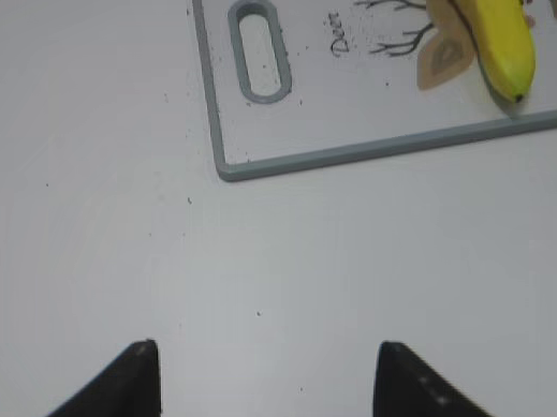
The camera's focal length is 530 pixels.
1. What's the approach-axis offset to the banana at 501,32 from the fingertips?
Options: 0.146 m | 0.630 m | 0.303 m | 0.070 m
0.303 m
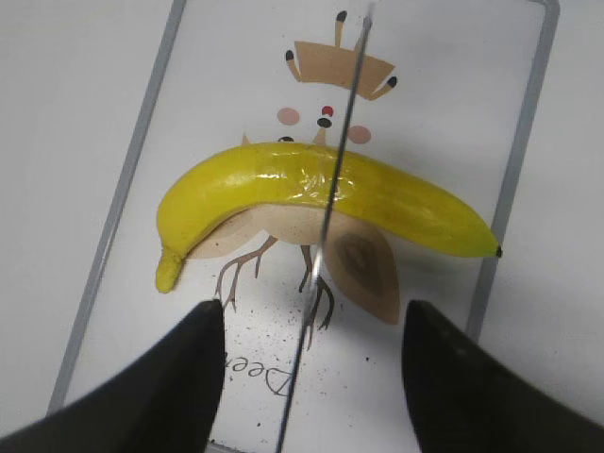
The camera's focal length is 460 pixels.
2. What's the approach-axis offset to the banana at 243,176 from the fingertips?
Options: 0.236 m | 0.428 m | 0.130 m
0.130 m
